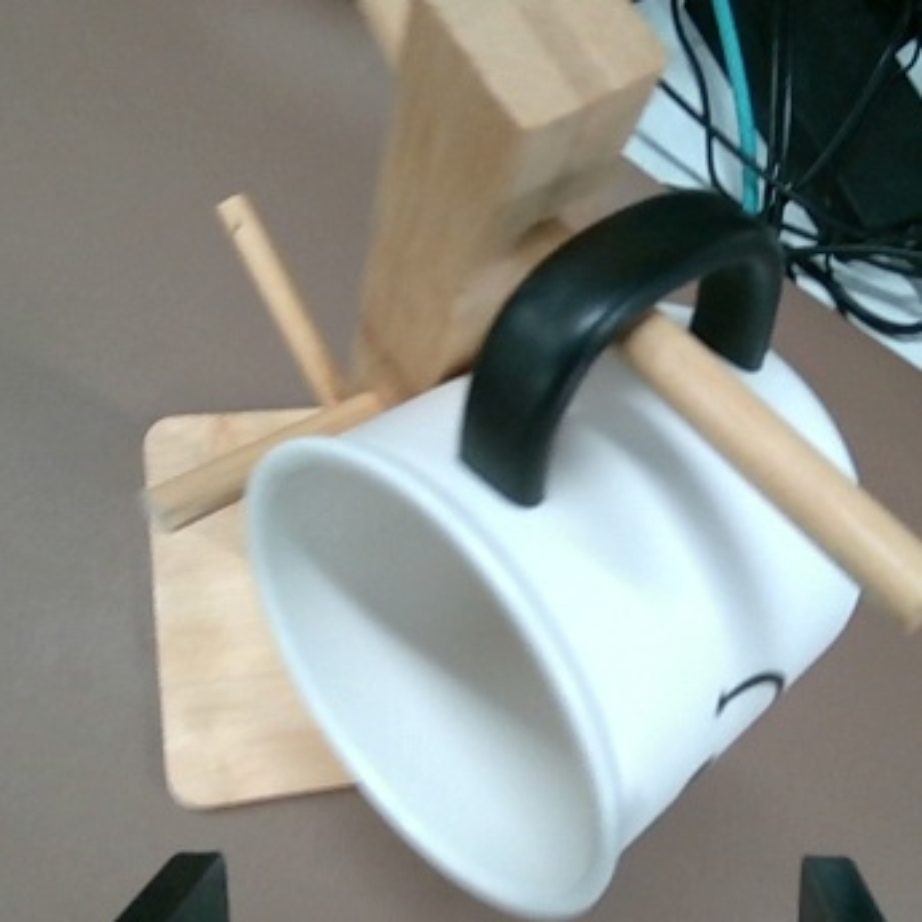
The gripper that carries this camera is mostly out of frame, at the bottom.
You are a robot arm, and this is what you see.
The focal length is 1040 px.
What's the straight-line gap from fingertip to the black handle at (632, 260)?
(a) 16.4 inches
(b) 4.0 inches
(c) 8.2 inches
b
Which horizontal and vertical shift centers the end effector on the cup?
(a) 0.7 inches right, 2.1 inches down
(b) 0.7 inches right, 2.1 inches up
b
